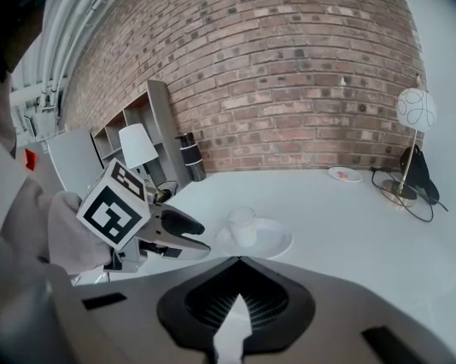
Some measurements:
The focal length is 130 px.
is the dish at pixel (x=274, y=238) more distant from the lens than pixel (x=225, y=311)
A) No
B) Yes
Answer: B
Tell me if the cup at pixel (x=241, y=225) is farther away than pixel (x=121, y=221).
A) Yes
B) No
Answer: A
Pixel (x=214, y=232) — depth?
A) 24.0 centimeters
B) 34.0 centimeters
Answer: B
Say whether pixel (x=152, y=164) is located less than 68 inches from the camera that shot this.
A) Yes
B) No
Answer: A
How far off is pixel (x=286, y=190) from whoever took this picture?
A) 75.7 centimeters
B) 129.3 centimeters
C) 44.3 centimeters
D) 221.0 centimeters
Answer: C
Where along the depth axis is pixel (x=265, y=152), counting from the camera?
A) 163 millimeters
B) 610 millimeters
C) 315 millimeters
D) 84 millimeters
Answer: B
